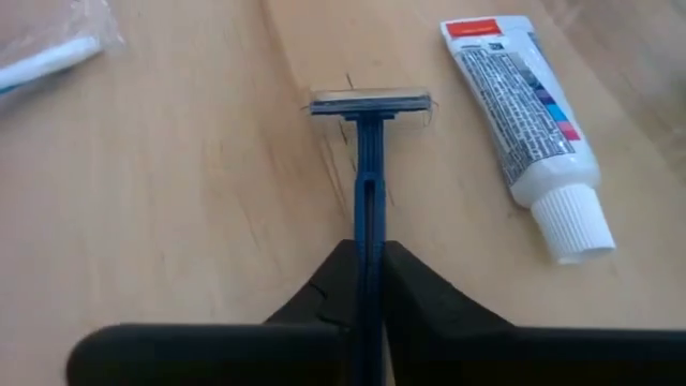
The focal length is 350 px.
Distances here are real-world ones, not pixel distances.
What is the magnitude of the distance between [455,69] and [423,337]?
0.097 meters

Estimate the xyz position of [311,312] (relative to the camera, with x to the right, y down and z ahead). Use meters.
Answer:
(-0.005, 0.021, 0.063)

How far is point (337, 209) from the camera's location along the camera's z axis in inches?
4.30

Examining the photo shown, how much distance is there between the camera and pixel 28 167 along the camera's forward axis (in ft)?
0.398

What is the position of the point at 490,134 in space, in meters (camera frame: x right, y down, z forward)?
(0.049, -0.020, 0.114)

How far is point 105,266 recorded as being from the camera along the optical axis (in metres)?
0.107

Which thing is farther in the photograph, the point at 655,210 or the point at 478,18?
the point at 478,18

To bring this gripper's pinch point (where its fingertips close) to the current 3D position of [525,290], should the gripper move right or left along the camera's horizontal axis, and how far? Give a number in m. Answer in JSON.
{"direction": "right", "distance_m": 0.042}

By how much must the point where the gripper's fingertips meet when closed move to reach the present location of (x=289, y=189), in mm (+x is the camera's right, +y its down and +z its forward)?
(-27, -21, 3)

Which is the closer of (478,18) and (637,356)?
(637,356)

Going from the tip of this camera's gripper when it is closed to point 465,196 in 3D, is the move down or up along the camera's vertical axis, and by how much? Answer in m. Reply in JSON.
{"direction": "up", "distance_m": 0.018}

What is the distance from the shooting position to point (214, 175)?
0.380 feet

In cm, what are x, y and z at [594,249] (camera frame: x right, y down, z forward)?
(6.6, 1.4, 9.0)

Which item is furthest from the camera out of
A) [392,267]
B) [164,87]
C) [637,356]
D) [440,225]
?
[164,87]

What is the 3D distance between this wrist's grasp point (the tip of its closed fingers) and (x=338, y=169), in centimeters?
3.0

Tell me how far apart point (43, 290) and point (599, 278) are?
16.5 cm

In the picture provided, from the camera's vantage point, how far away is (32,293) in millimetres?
106

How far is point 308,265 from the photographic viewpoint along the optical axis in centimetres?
10.4

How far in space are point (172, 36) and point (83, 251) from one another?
0.087 metres

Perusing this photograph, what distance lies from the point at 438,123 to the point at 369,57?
0.037m

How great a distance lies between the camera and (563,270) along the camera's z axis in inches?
3.90

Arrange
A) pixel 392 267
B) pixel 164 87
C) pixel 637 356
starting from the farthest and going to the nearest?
pixel 164 87
pixel 392 267
pixel 637 356

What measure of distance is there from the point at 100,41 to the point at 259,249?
11.2 centimetres

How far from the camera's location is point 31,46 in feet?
0.460

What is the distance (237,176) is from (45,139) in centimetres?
7.4

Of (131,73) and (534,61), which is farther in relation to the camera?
(131,73)

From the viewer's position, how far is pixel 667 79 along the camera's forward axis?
11.8cm
